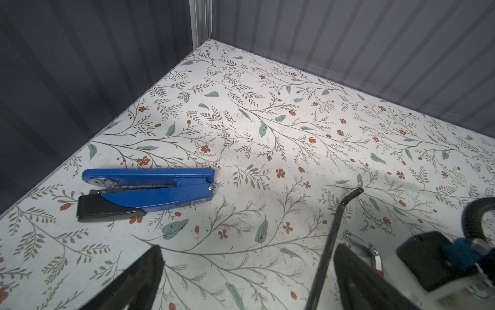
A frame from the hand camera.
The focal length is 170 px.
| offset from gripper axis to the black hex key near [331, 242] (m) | right by 0.11, then down by 0.11 |
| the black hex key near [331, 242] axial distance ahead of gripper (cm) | 10 |
